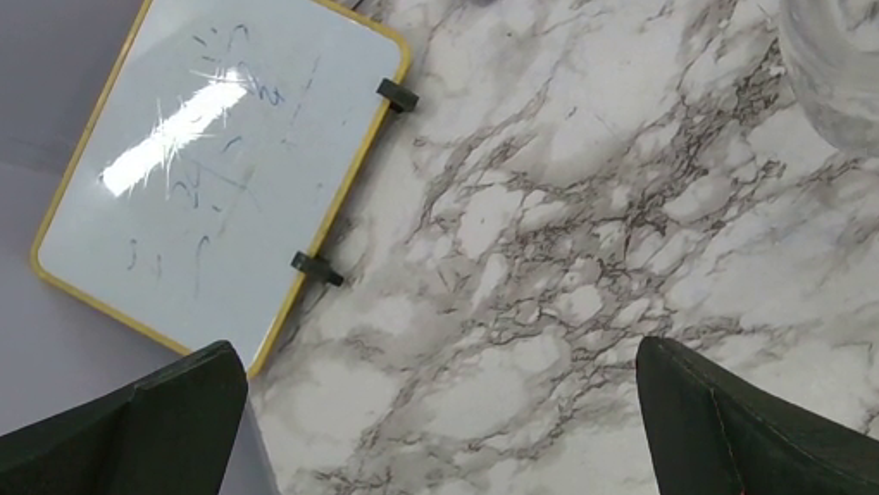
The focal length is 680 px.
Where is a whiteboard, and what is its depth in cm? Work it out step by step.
Position in the image: (236, 116)
Opposite edges: (99, 100), (333, 214)
Size in the image = √((333 − 99)² + (214 − 100)²) = 260 px
Real size ≈ 21.0 cm
Depth = focal length × real size ÷ size in the image = 680 × 21.0 ÷ 260 = 54.9 cm
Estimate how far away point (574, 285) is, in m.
0.422
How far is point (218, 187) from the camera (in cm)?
52.8
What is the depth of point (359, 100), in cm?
51.5
